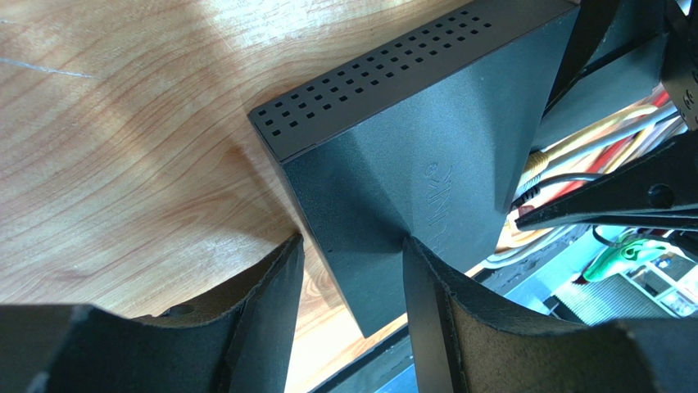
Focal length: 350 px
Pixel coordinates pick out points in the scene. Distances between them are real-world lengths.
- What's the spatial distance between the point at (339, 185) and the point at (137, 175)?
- 0.054 meters
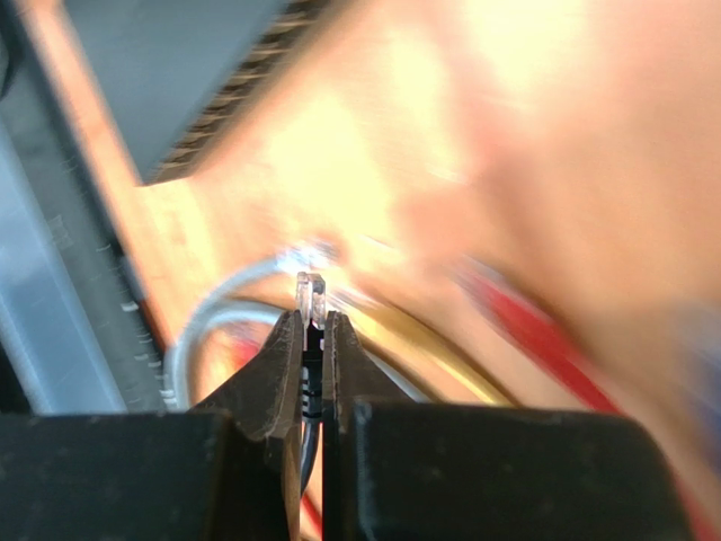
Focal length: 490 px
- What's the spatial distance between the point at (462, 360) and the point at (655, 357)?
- 0.057 meters
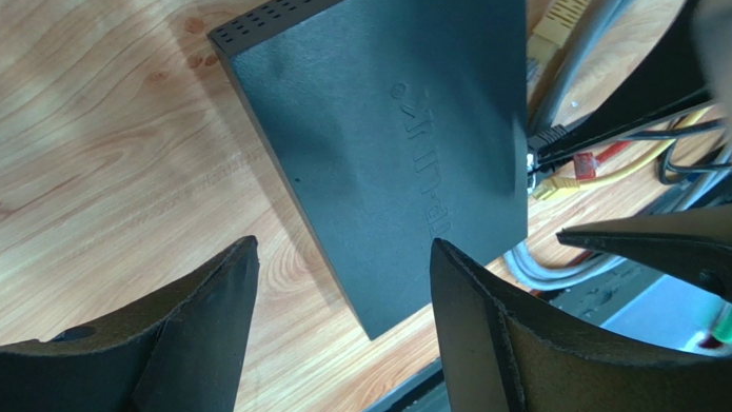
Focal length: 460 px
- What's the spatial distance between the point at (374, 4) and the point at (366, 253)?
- 0.096 meters
